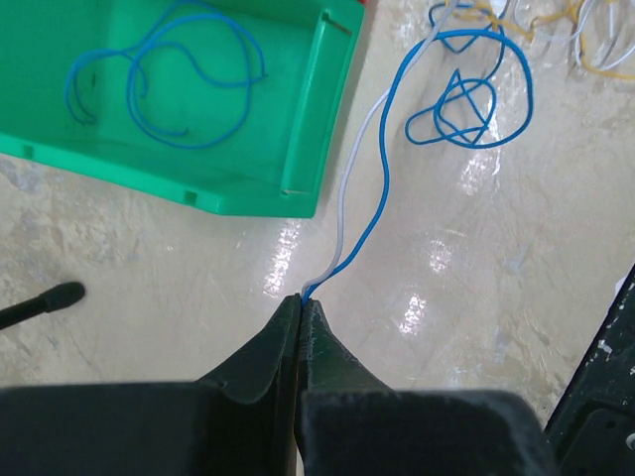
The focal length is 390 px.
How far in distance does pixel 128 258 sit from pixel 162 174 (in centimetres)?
12.2

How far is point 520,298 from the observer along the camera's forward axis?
259 millimetres

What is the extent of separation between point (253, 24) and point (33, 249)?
0.785 feet

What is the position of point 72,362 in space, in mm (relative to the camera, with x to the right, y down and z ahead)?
(-208, 101, 317)

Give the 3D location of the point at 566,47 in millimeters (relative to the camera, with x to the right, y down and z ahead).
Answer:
(142, -114, 224)

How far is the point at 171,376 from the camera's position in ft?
1.011

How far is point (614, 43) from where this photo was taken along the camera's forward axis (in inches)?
8.67

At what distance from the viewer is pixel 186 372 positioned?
1.003 ft

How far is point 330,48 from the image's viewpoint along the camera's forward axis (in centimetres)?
20.2

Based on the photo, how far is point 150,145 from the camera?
26.5 centimetres

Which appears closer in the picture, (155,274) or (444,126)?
(444,126)

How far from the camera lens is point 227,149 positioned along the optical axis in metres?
0.260

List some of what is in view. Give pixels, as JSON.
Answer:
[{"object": "white cable", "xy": [342, 189]}, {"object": "blue cable", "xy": [385, 189]}]

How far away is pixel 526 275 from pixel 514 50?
0.461 feet

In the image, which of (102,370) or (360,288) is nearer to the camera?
(360,288)

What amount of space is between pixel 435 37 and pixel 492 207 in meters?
0.111

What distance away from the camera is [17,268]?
305 millimetres
